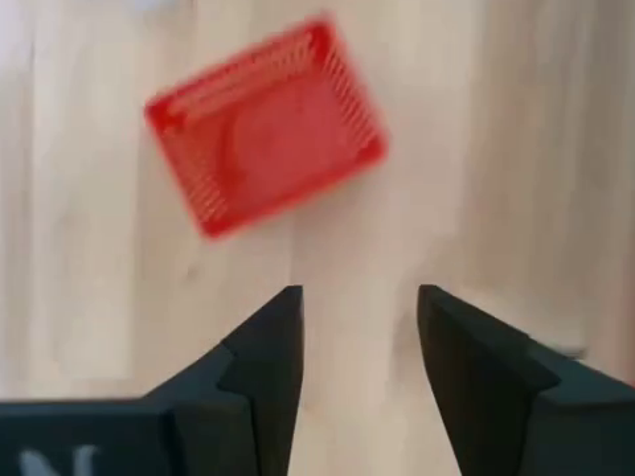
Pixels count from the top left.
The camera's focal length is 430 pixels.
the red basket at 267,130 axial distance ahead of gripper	28 centimeters
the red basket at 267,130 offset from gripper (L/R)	6 centimeters left
